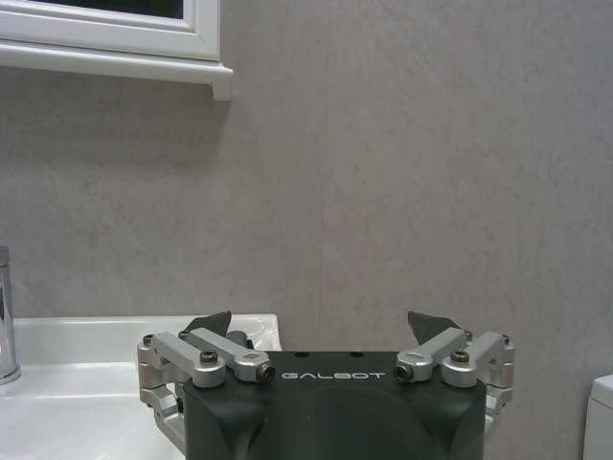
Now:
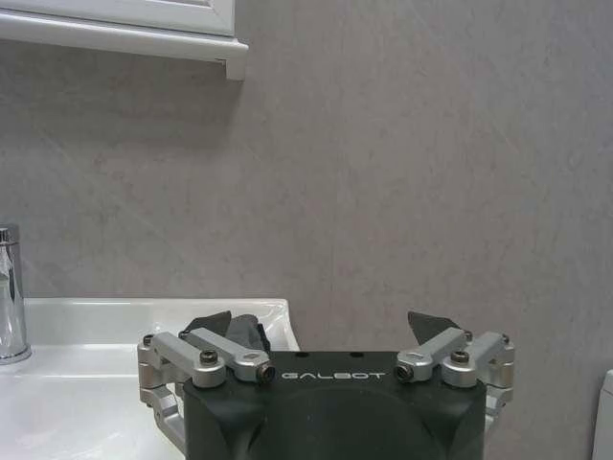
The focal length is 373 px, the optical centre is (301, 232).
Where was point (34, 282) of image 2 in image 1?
[24, 302]
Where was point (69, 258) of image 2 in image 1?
[59, 277]
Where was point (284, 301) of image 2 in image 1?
[274, 316]
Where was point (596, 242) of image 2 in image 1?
[579, 253]
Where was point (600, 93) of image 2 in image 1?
[578, 108]
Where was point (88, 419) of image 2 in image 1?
[77, 439]
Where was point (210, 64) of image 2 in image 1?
[197, 86]
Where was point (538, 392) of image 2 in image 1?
[527, 401]
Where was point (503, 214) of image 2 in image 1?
[488, 227]
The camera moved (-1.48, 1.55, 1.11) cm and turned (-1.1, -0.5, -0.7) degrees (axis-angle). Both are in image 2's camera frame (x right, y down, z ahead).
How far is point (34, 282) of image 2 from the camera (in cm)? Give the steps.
In image 1: (24, 302)
Lens distortion: small
With the camera's turn undone = (24, 302) rotated by (1.1, 0.5, 0.7) degrees = (29, 291)
Parallax in y = 291 - 282 = 9 px, too small to triangulate
Depth by eye ≈ 57.7 cm
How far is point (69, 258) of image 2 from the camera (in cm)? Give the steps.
In image 1: (59, 277)
Lens distortion: small
With the camera's turn undone = (59, 277) rotated by (1.1, 0.5, 0.7) degrees = (64, 267)
Parallax in y = 267 - 258 = 9 px, too small to triangulate
Depth by eye ≈ 58.4 cm
